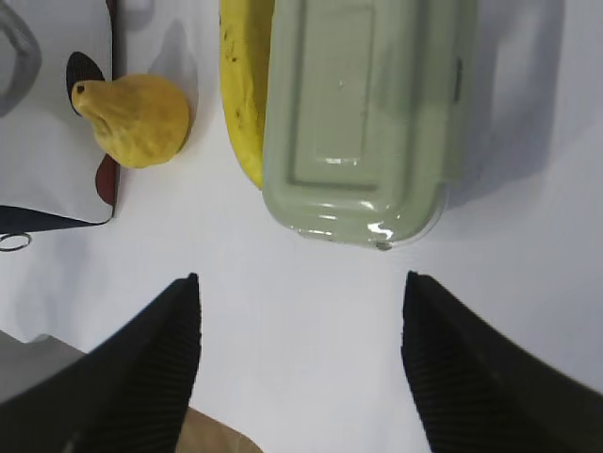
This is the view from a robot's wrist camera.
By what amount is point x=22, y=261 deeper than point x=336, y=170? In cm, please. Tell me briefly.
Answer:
Point x=22, y=261 is more remote from the camera than point x=336, y=170 by 34 centimetres.
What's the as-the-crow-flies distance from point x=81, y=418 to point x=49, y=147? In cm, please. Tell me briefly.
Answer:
The actual distance between point x=81, y=418 and point x=49, y=147 is close to 37 centimetres.
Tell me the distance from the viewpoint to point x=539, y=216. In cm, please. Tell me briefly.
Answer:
Measured from the camera, point x=539, y=216 is 22 centimetres away.
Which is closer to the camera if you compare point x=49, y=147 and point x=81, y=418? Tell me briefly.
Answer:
Out of point x=49, y=147 and point x=81, y=418, closest to the camera is point x=81, y=418.
